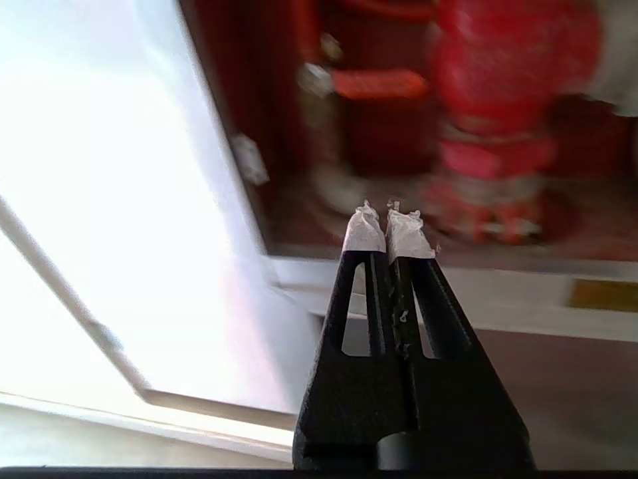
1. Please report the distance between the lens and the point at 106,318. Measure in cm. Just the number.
106.6
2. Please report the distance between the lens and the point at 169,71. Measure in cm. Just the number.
31.3
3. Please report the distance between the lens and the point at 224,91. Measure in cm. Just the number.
33.6
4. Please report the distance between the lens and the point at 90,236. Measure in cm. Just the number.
86.0
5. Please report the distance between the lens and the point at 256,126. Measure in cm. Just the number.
42.3
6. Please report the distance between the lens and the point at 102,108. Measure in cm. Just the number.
64.6
